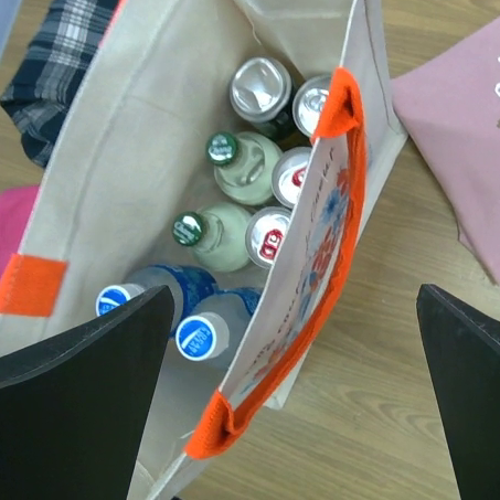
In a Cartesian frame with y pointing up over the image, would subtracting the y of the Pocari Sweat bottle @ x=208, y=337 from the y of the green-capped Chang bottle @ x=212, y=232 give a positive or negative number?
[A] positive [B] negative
[A] positive
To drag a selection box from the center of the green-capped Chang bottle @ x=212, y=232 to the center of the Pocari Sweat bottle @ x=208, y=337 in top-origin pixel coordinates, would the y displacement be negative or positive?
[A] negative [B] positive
[B] positive
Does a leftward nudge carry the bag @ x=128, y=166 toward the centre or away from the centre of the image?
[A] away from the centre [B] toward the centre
[A] away from the centre
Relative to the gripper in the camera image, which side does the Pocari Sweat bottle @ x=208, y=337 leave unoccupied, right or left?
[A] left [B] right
[B] right
